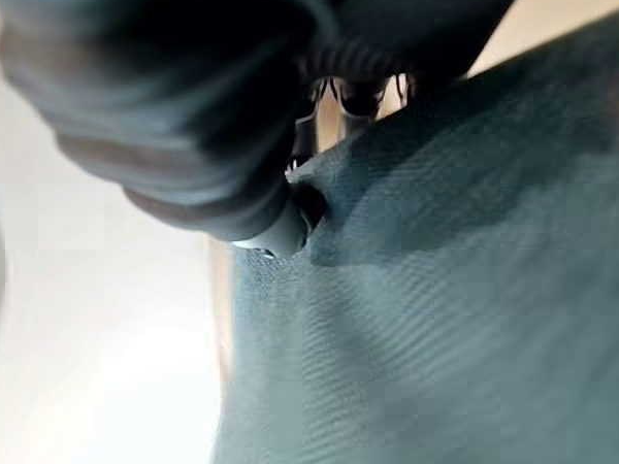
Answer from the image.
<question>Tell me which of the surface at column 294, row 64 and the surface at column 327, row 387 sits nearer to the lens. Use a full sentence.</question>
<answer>Checking the surface at column 294, row 64 against the surface at column 327, row 387, the one with less depth is the surface at column 294, row 64.</answer>
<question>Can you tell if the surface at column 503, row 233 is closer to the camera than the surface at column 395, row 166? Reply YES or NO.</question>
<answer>YES</answer>
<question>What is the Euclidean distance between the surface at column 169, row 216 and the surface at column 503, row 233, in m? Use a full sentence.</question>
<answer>The surface at column 169, row 216 and the surface at column 503, row 233 sit about 0.075 meters from each other.</answer>
